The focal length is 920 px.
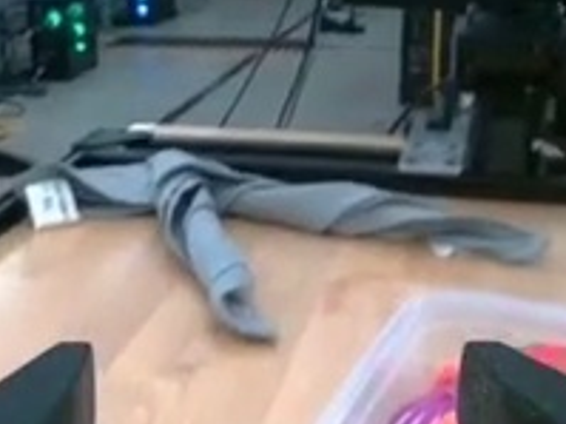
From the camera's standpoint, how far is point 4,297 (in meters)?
0.570

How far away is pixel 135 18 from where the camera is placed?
4.905 metres

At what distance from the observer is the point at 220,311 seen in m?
0.523

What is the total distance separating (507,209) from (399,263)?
14.6 cm

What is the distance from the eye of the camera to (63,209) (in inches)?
27.61

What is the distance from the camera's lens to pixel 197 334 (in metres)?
0.526

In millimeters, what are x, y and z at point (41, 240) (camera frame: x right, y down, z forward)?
(-177, 21, 659)

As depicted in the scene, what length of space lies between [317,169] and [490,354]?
2.240ft

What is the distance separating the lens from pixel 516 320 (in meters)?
0.448

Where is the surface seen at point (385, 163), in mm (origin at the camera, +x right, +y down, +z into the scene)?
(86, -41, 809)

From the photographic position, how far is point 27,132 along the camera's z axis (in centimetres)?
358.0

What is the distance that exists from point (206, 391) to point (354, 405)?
0.127 m

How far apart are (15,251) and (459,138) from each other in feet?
1.272

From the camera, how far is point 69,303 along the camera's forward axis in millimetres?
562

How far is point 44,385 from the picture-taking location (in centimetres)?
8.9

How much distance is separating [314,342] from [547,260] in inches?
7.77

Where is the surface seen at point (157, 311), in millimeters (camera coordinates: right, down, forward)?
(-77, 60, 554)

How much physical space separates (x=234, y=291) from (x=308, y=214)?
0.507 ft
